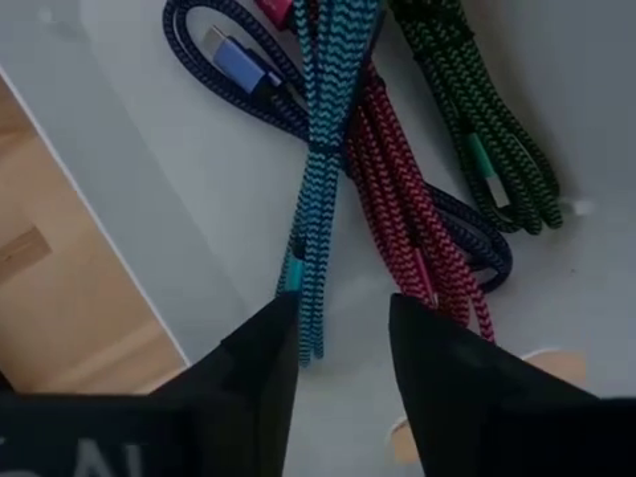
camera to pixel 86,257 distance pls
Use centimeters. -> 17.5
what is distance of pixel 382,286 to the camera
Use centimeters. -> 17.0
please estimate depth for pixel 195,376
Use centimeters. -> 6.3
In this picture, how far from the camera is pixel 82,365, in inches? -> 7.2
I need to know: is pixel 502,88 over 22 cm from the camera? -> No
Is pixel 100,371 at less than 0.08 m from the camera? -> No
